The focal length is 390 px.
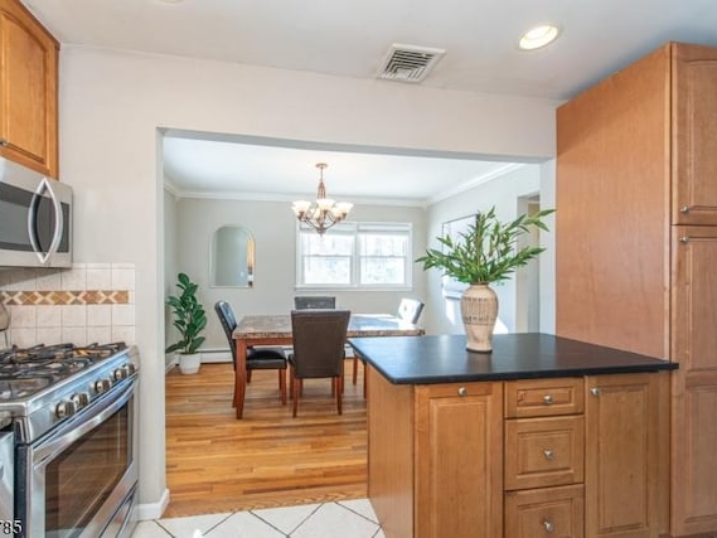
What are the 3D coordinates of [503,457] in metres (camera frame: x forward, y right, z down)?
(1.53, 0.57, 0.74)

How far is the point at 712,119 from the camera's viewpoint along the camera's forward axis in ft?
5.62

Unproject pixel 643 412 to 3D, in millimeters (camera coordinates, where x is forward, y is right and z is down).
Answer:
(1673, 1213, 612)

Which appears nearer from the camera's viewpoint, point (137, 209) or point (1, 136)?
point (1, 136)

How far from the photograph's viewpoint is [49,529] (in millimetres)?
1187

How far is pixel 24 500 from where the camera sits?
1.09 meters

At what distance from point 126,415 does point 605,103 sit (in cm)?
279

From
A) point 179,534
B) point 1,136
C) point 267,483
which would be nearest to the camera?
point 1,136

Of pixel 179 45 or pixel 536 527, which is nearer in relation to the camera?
pixel 536 527

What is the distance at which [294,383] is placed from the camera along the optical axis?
11.4 feet

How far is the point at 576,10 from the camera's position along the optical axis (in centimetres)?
163

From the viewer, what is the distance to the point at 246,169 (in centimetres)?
433

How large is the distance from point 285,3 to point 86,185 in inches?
50.1

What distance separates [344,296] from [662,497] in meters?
4.60

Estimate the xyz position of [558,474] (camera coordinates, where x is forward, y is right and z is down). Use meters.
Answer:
(1.59, 0.81, 0.83)

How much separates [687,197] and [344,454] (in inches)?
98.1

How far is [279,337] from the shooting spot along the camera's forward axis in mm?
3489

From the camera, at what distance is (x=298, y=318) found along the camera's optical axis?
10.8 ft

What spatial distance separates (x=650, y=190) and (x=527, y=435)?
122 cm

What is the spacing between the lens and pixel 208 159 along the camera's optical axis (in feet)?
12.9

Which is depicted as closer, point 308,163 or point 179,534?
point 179,534

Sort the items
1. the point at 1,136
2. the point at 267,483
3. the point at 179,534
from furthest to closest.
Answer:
the point at 267,483 → the point at 179,534 → the point at 1,136

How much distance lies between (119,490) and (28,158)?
1.46 meters
